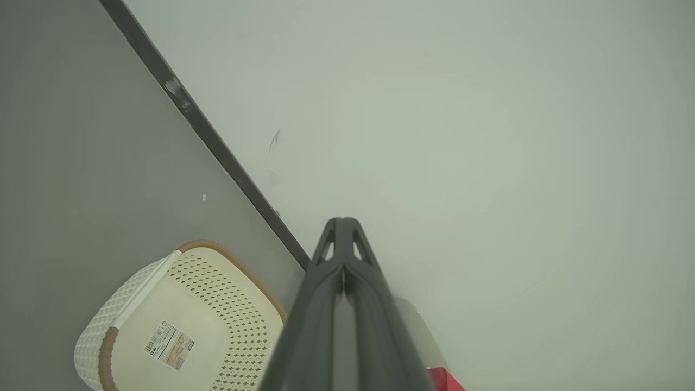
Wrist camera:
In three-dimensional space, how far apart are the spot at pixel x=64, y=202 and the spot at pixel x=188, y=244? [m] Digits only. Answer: 0.190
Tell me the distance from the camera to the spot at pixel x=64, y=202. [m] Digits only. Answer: 0.358
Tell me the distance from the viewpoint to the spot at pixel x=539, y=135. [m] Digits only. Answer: 0.488
